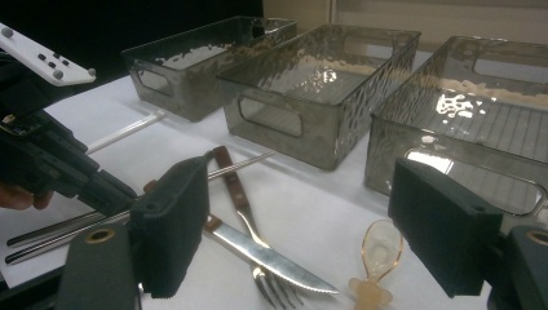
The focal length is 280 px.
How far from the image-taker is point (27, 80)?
0.629 ft

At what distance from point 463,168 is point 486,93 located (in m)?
0.187

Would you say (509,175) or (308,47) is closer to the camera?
(509,175)

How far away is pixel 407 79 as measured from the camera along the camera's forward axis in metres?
0.275

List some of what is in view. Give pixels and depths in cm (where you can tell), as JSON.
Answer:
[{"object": "clear plastic spoon", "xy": [380, 248]}, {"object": "steak knife", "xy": [272, 255], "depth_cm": 21.1}, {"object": "fork", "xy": [274, 291], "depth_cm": 19.2}]

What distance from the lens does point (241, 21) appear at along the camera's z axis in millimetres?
576

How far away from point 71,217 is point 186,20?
59.5 cm

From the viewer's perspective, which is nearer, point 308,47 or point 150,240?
point 150,240

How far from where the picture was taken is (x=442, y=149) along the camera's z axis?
198 millimetres

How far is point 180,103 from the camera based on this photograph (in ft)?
1.253

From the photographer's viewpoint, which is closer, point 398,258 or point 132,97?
point 398,258

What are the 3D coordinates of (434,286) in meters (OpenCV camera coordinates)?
(0.110, 0.089, 0.189)

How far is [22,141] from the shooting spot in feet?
0.673

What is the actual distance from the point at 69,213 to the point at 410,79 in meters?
0.358

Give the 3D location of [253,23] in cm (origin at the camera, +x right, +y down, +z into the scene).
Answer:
(-3.9, -26.2, 55.9)

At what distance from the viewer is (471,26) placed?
71.5 cm

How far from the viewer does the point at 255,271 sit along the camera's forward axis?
20.3cm

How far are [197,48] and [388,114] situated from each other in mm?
397
